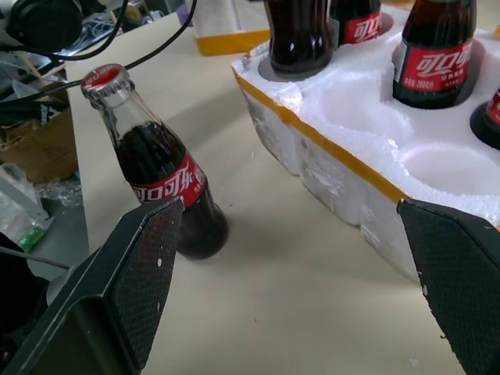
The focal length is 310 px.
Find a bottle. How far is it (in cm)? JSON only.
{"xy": [160, 169], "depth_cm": 20.3}
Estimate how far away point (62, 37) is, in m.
0.279
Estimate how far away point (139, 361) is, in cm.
6.6
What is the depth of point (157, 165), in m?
0.202
